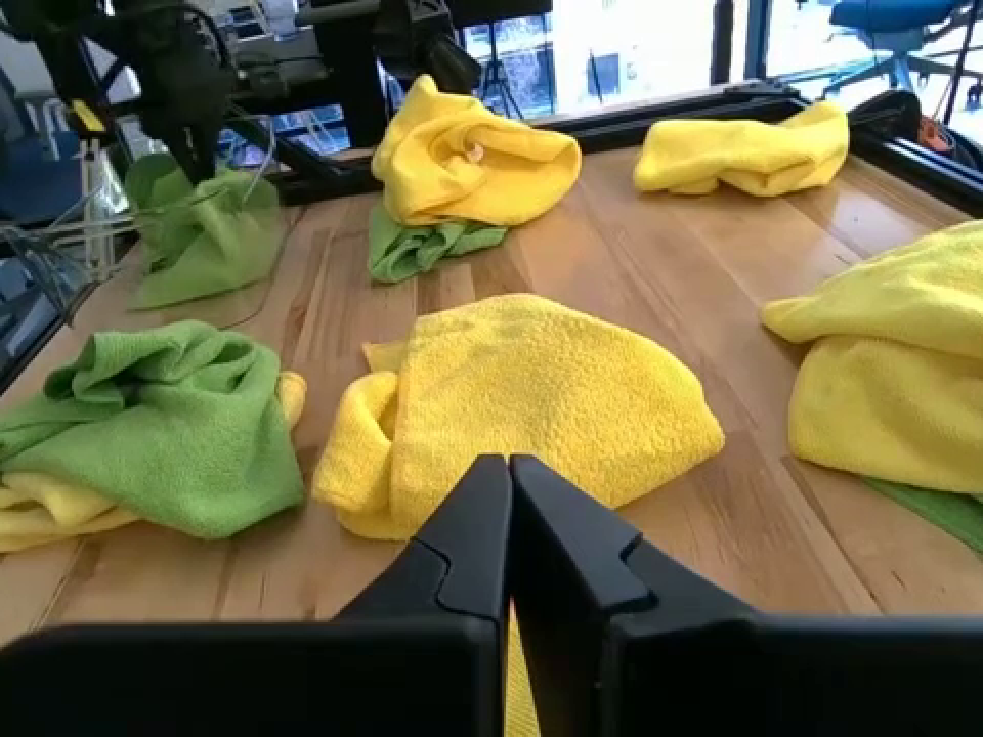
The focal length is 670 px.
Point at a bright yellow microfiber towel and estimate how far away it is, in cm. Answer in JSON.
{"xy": [467, 164], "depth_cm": 55.2}
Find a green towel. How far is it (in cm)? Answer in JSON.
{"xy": [154, 426], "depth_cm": 33.8}
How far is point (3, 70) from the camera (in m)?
2.746
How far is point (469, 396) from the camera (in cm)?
31.6
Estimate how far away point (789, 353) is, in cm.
38.2
